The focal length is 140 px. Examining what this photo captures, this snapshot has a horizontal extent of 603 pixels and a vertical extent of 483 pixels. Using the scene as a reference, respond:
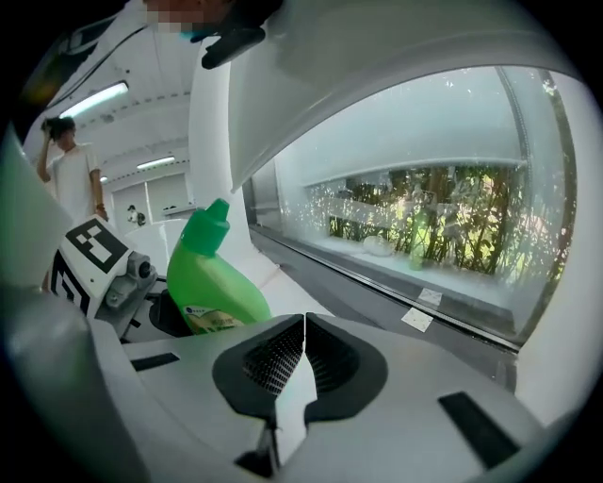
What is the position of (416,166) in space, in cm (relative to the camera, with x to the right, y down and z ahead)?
(29.0, -19.1, 27.6)

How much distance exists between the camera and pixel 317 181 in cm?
62.2

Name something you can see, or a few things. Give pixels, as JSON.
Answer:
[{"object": "wide window", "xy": [424, 217]}]

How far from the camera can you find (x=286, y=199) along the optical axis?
85.6 centimetres

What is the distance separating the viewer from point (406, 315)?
205 mm

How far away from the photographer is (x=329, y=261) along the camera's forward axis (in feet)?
1.41

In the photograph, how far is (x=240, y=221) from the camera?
2.128ft

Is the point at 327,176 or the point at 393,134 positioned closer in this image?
the point at 393,134

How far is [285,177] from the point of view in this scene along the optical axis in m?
0.81

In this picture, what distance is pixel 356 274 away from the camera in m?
0.35

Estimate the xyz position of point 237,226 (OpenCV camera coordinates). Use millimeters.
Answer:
(-309, -72, 648)

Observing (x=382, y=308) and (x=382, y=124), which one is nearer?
(x=382, y=308)

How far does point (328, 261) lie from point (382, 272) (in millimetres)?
159

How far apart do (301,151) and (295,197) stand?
0.824ft

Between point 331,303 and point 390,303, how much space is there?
0.404 feet

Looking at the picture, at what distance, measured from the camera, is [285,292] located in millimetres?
381

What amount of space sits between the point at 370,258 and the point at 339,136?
49.4 centimetres
